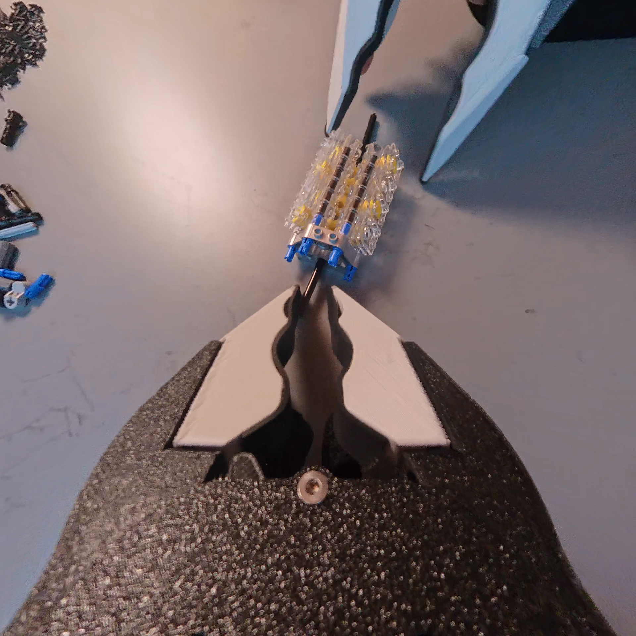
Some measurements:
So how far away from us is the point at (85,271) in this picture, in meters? around 0.160 m
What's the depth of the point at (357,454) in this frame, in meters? around 0.074 m
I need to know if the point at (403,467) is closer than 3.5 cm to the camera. no
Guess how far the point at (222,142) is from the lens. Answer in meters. around 0.183 m
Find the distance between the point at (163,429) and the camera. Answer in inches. around 2.6 in
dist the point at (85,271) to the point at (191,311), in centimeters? around 7.1 cm
